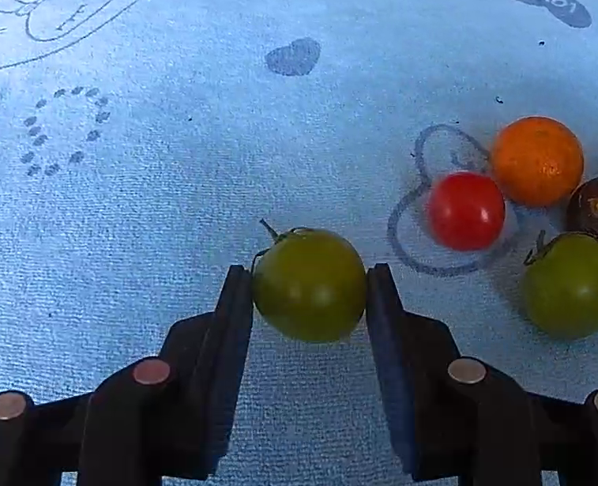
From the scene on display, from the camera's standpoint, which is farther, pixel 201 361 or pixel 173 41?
pixel 173 41

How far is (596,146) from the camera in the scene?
207mm

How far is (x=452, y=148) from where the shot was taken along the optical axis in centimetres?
21.0

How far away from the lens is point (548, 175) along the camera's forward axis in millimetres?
169

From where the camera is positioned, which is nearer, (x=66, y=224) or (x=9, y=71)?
(x=66, y=224)

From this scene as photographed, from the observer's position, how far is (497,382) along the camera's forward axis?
79 mm

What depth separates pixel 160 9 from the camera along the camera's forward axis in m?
0.288

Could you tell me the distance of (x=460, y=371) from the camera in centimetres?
8.2

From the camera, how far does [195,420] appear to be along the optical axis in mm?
77

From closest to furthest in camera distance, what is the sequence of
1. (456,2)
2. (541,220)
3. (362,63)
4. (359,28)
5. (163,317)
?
(163,317) → (541,220) → (362,63) → (359,28) → (456,2)

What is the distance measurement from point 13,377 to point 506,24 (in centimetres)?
33.1

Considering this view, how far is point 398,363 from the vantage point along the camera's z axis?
0.288 feet

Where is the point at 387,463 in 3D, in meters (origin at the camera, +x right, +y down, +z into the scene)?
(0.025, 0.066, 0.132)

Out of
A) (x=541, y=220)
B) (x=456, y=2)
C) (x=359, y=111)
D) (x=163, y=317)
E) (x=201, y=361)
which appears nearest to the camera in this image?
(x=201, y=361)

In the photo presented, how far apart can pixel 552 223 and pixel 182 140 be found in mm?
165

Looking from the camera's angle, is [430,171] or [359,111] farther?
[359,111]

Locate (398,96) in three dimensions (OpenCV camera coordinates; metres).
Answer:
(0.050, -0.073, 0.233)

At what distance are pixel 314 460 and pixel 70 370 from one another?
8.3 centimetres

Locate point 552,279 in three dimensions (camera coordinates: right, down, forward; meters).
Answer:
(0.080, 0.014, 0.140)

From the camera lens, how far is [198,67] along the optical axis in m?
0.247

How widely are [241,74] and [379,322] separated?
18.1 centimetres

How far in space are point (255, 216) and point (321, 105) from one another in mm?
75

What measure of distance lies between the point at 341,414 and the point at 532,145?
0.121 meters
